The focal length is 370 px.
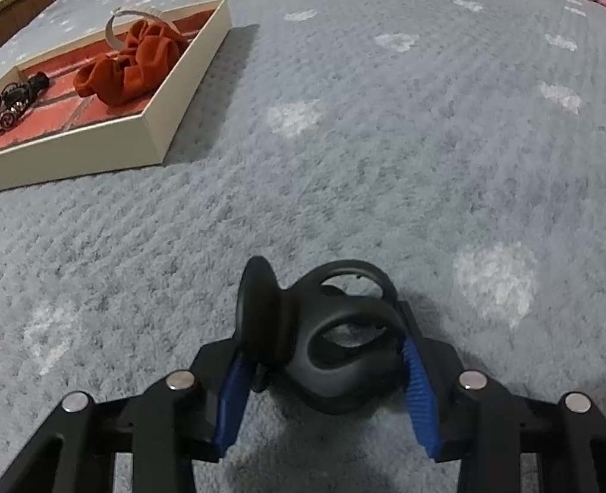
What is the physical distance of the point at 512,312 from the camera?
0.386 feet

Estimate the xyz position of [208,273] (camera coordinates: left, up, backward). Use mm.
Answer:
(39, -12, -150)

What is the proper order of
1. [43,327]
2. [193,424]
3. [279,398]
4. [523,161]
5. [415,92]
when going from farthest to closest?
[415,92] → [523,161] → [43,327] → [279,398] → [193,424]

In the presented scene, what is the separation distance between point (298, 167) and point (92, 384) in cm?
13.9

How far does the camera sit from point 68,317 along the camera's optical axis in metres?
0.143

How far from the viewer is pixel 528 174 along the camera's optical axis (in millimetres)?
157

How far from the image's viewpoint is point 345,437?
103mm

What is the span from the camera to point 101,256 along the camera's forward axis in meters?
0.163

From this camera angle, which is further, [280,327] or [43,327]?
[43,327]

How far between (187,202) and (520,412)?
0.165 m

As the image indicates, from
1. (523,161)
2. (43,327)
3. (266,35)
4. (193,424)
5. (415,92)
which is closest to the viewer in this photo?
(193,424)

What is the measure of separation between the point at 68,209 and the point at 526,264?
24.0cm

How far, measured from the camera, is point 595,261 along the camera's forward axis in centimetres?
12.1

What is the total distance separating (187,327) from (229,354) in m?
0.055

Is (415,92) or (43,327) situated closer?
(43,327)

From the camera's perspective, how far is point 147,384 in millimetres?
122

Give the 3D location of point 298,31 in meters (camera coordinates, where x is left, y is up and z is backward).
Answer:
(0.006, 0.200, -0.303)

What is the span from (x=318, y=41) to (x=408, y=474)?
0.310 m

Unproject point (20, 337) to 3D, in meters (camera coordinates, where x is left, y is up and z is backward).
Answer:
(0.140, -0.048, -0.138)

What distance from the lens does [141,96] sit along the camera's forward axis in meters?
0.255

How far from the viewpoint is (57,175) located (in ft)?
0.662

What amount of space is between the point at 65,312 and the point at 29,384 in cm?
4.0

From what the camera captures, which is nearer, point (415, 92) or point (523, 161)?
point (523, 161)
